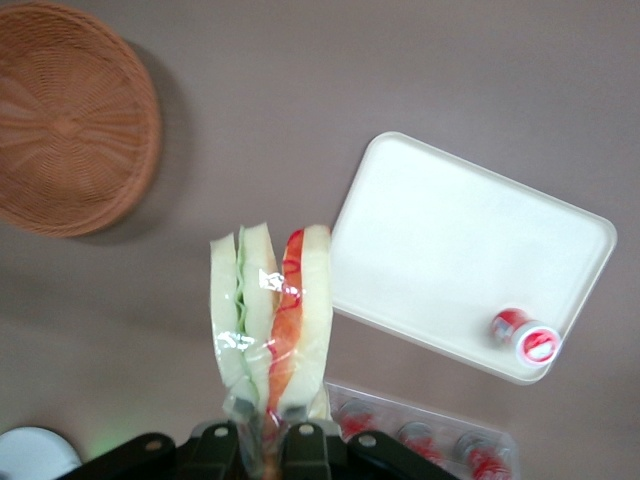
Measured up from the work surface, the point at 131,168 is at 2.1 centimetres.
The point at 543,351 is 6.5 centimetres above the work surface.
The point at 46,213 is 3.3 centimetres above the work surface.
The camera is 55.7 centimetres above the work surface.
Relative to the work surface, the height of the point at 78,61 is 2.7 centimetres.
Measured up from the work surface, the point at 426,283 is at 0.0 centimetres.
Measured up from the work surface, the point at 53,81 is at 2.4 centimetres.
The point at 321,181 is 0.0 centimetres above the work surface.
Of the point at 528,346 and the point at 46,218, the point at 528,346 is higher.
